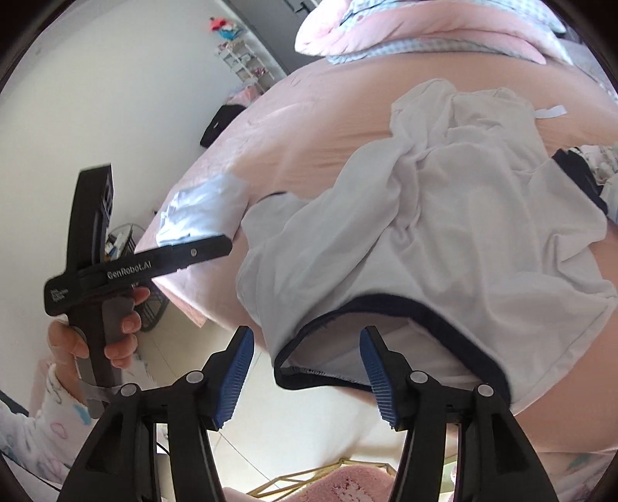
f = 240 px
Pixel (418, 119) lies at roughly 24.2 centimeters from the camera.
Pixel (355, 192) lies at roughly 19.1 centimeters from the camera.
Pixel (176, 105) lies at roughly 154.3 centimeters from the camera.
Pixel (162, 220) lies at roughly 38.4 centimeters from the camera.
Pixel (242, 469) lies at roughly 56.6 centimeters from the camera.
